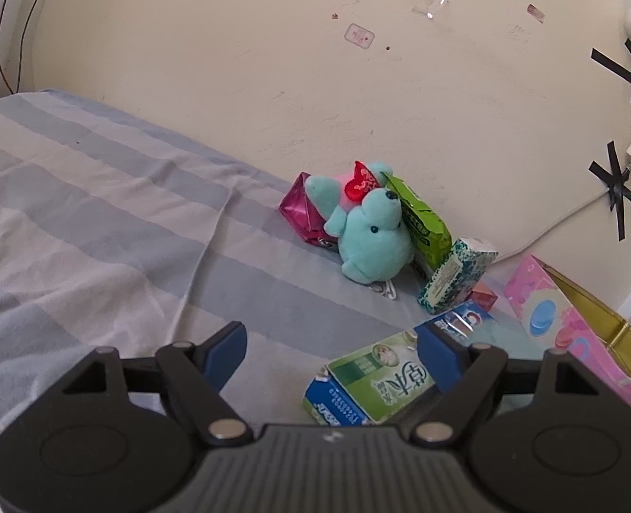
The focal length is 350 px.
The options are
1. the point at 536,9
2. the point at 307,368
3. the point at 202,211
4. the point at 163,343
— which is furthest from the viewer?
the point at 536,9

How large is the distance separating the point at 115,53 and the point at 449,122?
0.48 m

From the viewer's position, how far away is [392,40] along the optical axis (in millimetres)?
370

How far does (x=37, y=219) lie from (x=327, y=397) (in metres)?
0.21

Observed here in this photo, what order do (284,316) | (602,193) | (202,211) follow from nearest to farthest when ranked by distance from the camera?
(284,316) → (202,211) → (602,193)

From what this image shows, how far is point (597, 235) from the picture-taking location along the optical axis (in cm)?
48.2

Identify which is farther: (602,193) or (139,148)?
(602,193)

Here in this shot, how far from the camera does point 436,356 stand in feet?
0.38

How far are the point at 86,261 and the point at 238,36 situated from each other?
346 millimetres

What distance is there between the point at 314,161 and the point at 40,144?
336mm

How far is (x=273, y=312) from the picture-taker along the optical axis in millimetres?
221

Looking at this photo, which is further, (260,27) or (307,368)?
(260,27)

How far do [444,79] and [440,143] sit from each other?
0.09 meters

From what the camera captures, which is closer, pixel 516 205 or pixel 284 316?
pixel 284 316

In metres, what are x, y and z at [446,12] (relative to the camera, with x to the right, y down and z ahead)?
(0.164, -0.310, 0.345)

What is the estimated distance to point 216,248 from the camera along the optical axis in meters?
0.25

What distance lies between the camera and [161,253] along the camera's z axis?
8.48 inches

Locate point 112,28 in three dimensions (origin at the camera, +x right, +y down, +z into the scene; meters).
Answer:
(-0.297, -0.320, 0.360)

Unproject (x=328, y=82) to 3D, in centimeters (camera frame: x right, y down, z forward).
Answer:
(1.5, -21.7, 40.2)

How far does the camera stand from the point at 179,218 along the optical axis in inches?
10.24

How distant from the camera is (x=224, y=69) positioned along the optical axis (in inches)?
15.60

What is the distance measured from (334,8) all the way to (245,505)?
0.46 metres

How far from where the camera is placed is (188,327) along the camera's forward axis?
178mm
